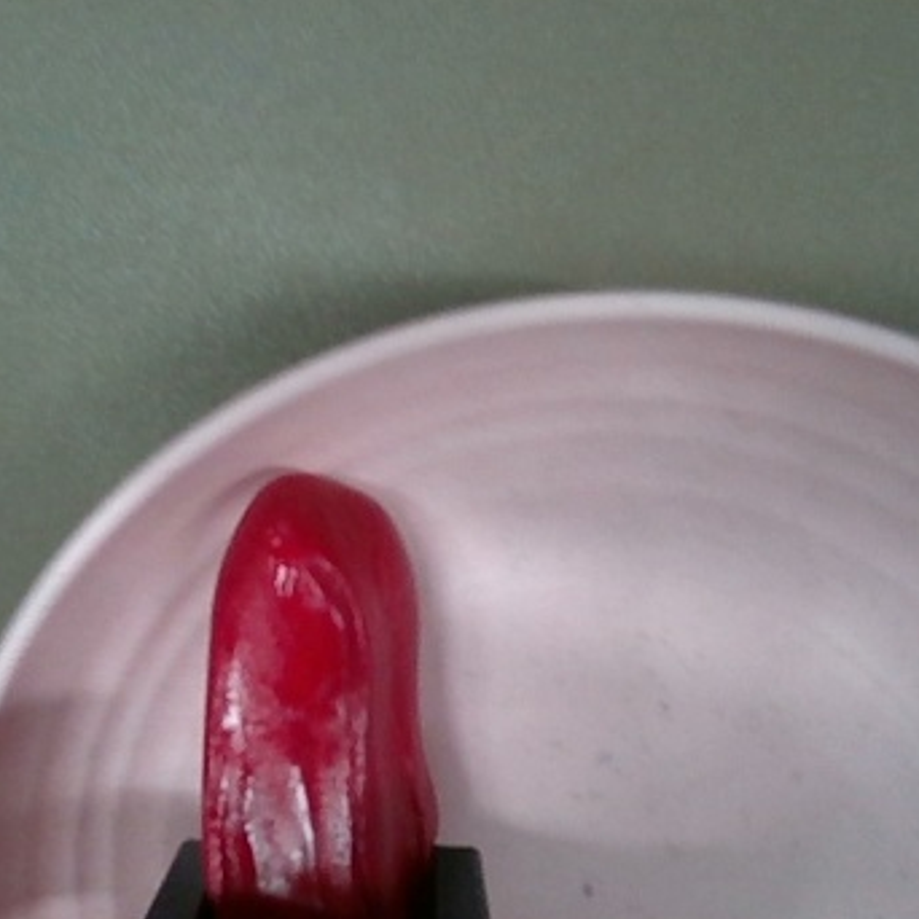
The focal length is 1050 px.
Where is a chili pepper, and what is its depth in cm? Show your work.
Position in the image: (310, 729)
Edges: (203, 826), (434, 840)
Span in the image = √((434 - 203)² + (840 - 826)²) = 231 px
Actual span ≈ 3.0 cm
Depth = focal length · actual span / span in the image = 1050 · 3.0 / 231 = 13.6 cm
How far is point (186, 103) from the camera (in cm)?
15.5
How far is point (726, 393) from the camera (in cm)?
13.9
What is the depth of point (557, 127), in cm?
15.0
